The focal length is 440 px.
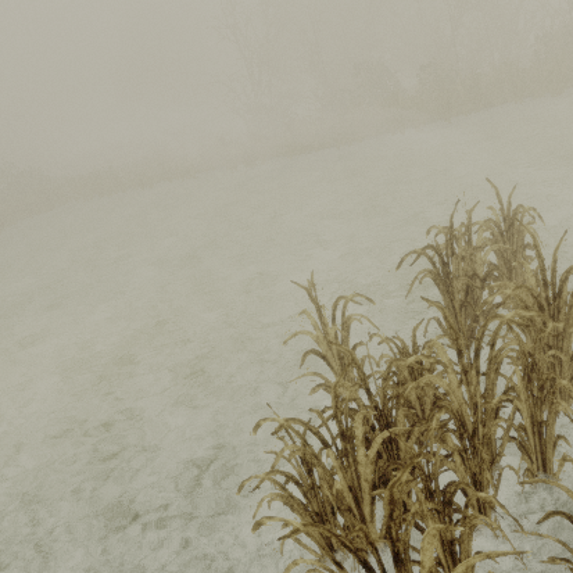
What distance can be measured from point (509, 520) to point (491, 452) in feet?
1.73

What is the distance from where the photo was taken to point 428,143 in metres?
18.3

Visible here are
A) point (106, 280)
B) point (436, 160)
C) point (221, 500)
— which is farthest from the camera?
point (436, 160)

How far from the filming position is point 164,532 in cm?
447

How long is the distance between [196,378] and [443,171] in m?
10.6

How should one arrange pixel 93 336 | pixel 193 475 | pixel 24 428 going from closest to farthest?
pixel 193 475 → pixel 24 428 → pixel 93 336

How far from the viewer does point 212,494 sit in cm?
471

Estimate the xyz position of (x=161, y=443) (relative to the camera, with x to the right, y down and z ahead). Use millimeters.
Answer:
(-1589, 2019, 5812)

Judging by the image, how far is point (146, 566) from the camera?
4173 mm

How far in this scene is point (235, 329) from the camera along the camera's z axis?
8.17 metres

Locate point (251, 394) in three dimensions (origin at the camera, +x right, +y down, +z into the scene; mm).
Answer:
(-461, 1494, 6152)

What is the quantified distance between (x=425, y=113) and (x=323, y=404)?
20.2 meters

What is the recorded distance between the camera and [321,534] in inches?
129

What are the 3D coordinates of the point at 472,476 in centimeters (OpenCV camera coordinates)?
(133, 135, 306)

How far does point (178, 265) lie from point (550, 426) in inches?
437

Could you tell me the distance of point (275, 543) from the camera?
12.9ft

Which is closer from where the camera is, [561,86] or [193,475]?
[193,475]

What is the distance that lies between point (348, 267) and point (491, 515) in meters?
6.30

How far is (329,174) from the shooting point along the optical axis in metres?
18.3

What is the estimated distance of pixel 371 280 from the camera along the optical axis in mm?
8269

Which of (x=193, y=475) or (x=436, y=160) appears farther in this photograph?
(x=436, y=160)

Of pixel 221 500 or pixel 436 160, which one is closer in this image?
pixel 221 500
